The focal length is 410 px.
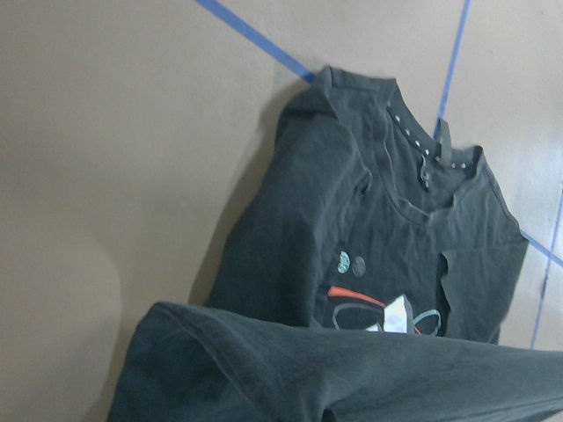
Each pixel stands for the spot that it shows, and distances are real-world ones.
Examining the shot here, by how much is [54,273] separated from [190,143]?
0.384ft

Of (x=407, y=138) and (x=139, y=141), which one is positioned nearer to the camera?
(x=139, y=141)

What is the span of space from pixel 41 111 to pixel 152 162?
2.67 inches

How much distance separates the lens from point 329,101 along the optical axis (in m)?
0.349

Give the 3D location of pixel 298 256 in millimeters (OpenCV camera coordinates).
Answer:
(14, 35, 334)

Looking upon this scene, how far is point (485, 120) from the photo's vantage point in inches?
20.56

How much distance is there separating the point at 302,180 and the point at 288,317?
0.112m

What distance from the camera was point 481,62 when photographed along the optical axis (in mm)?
509

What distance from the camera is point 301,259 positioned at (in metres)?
0.333

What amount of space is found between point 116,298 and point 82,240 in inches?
1.69

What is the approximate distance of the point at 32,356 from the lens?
0.763ft

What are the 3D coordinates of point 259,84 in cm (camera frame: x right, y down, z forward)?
(-1.7, -9.9, 31.4)

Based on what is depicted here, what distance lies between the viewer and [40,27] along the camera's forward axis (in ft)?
0.741

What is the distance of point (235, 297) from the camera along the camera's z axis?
30.9 centimetres

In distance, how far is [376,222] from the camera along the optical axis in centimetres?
40.2

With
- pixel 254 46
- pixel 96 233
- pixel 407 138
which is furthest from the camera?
pixel 407 138

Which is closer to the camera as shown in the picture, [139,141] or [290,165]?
[139,141]

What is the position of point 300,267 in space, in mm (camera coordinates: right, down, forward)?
(15, 44, 331)

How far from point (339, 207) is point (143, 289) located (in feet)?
0.599

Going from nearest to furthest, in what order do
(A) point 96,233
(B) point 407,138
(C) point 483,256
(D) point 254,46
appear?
(A) point 96,233 < (D) point 254,46 < (B) point 407,138 < (C) point 483,256

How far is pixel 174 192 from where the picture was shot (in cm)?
27.8

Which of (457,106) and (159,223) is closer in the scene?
(159,223)

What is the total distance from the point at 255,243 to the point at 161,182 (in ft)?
0.283
